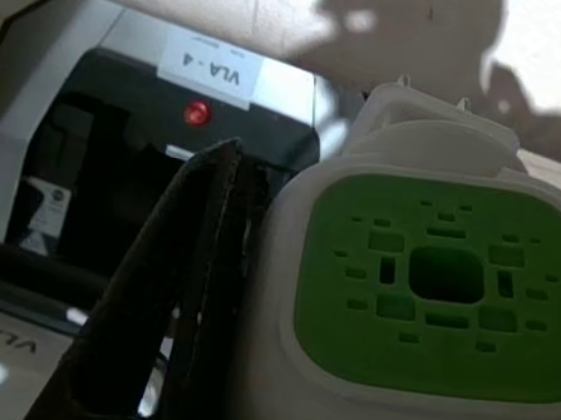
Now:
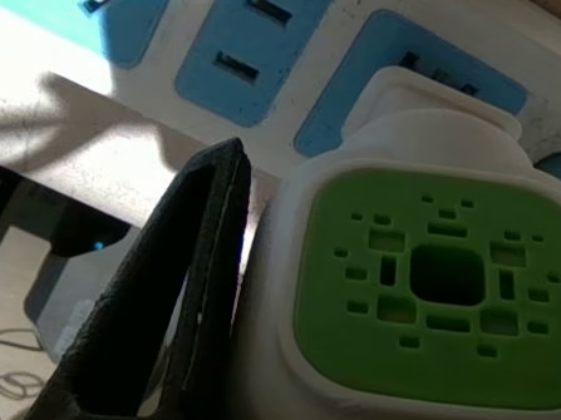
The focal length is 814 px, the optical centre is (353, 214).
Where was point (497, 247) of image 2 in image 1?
on the gripper
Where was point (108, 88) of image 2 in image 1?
out of view
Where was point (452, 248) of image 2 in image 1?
on the gripper
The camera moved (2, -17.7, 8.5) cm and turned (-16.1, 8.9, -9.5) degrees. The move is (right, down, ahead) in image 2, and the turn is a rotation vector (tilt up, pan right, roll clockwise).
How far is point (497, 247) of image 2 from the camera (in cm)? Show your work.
Same point in image 1: it moves with the camera, so can't triangulate
Estimated depth ≈ 9.1 cm
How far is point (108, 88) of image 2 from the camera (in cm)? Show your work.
Same point in image 1: out of view, so can't triangulate
Estimated depth ≈ 17.7 cm
